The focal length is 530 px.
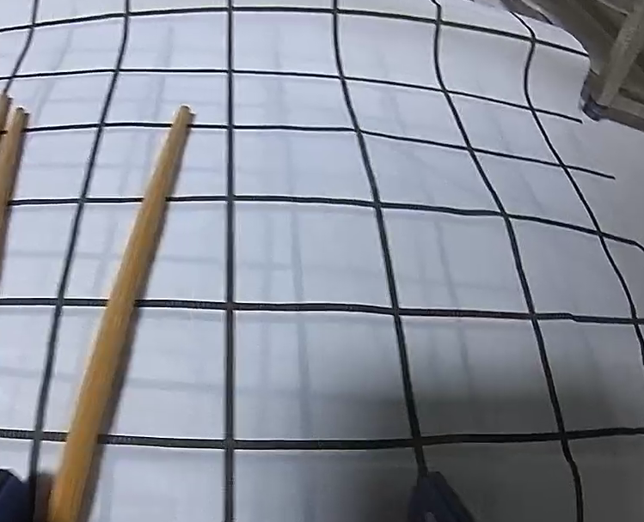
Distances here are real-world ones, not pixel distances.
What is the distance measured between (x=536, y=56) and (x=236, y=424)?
22.0cm

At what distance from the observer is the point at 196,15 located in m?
0.221

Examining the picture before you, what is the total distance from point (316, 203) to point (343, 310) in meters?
0.040

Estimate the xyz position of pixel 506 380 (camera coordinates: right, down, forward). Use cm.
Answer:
(5.4, 3.2, 14.3)

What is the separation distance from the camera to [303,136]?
0.628ft

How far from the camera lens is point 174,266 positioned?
14.6cm

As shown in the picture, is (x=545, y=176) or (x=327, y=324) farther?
(x=545, y=176)

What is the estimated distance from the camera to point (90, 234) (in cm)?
14.8

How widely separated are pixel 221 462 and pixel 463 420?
65mm

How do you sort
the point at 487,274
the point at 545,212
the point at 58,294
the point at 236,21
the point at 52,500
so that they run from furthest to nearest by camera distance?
1. the point at 236,21
2. the point at 545,212
3. the point at 487,274
4. the point at 58,294
5. the point at 52,500

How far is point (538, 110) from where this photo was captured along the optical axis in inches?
9.44

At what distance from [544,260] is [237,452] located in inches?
4.85

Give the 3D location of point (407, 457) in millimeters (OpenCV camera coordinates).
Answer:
(23, 48, 125)

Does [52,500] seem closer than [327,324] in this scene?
Yes

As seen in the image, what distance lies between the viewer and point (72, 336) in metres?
0.127

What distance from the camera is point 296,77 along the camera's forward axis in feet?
0.706

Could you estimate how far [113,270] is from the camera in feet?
0.465

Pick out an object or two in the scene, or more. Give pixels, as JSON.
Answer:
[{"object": "metal rack", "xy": [636, 56]}]
